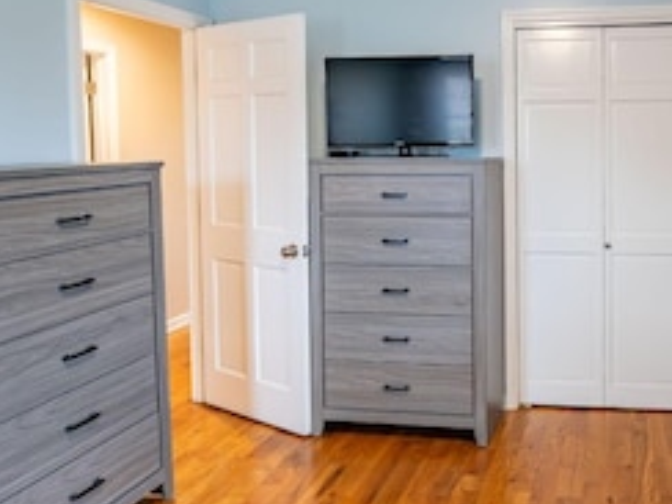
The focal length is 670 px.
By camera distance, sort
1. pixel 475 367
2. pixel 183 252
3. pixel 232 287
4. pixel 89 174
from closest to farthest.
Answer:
pixel 89 174 → pixel 475 367 → pixel 232 287 → pixel 183 252

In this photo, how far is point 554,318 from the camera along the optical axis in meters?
3.36

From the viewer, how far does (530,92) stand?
3198 mm

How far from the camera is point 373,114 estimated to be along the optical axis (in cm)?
338

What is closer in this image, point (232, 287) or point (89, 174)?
point (89, 174)

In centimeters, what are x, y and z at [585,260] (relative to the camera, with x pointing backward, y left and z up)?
(-324, -126, -5)

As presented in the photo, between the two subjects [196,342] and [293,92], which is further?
[196,342]

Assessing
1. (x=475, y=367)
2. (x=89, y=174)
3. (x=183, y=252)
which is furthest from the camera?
(x=183, y=252)

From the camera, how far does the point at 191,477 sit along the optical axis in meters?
3.21

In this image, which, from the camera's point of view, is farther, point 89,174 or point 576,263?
point 576,263

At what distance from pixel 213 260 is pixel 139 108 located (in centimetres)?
186

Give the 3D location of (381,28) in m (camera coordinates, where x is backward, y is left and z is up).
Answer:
(-3.46, -0.25, 1.16)

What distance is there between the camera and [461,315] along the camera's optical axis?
3106 mm

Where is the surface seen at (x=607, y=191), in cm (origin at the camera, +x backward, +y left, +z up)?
(-313, -135, 29)

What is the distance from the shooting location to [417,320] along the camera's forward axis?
3.20m

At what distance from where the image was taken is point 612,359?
10.7ft

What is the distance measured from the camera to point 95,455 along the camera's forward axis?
2.65m

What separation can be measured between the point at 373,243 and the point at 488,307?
0.61m

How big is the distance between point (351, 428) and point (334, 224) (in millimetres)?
1004

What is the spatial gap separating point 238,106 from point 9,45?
958mm

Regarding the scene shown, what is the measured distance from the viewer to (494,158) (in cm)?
325

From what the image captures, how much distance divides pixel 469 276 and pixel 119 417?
141 centimetres

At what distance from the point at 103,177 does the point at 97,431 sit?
844 mm
